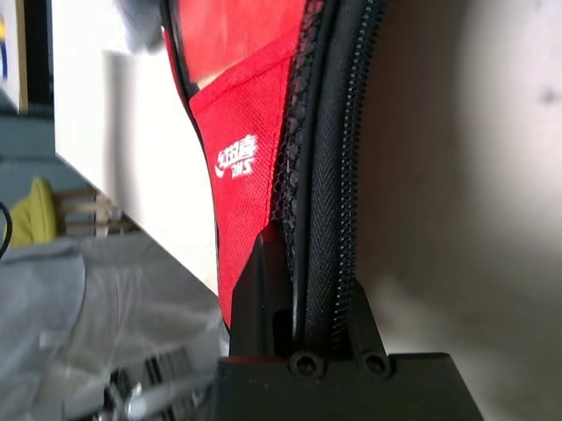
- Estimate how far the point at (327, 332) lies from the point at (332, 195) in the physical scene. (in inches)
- 1.4 inches
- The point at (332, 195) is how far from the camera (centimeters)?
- I'd say 8.8 centimeters.
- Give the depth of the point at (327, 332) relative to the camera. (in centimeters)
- Maybe 8.6 centimeters.
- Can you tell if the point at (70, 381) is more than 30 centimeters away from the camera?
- Yes
